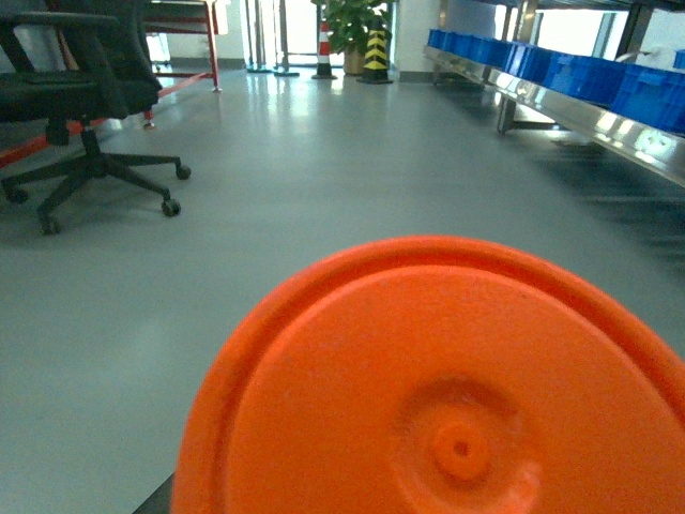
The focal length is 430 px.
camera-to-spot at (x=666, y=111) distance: 1.24 m
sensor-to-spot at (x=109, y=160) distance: 1.55 m
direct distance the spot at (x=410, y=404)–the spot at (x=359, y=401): 0.01 m
